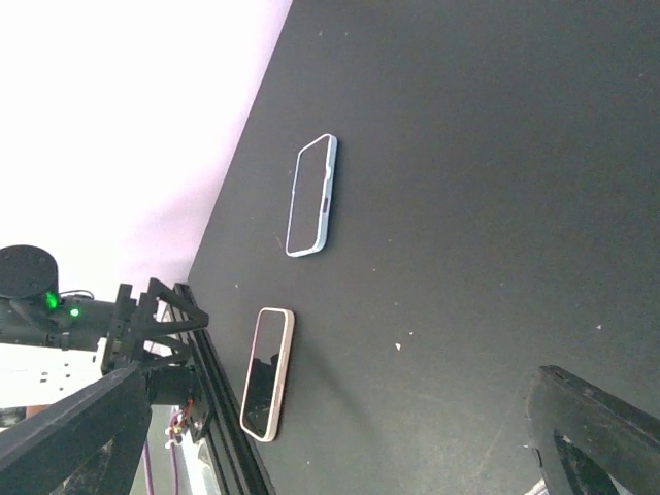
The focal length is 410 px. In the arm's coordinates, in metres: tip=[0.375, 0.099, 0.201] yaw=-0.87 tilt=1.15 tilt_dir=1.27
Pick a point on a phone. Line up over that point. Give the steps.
Phone: at (271, 342)
Where the gripper would land: (630, 411)
Error right in the image: about -0.352 m
Error up in the image: about 0.089 m
Image right, in the arm's axes = (cos(yaw), sin(yaw)) = (cos(-0.87), sin(-0.87)) = (0.645, -0.764)
Image up, in the arm's axes = (-sin(yaw), cos(yaw)) = (0.764, 0.645)
Move = error right * image right + error up * image up = -0.352 * (0.645, -0.764) + 0.089 * (0.764, 0.645) = (-0.159, 0.326) m
Target = tip + move = (0.375, 0.099) + (-0.159, 0.326) = (0.216, 0.425) m
Length of the move = sqrt((-0.159)^2 + 0.326^2) = 0.363 m
Already lined up (within 0.02 m)? 0.363 >= 0.02, so no
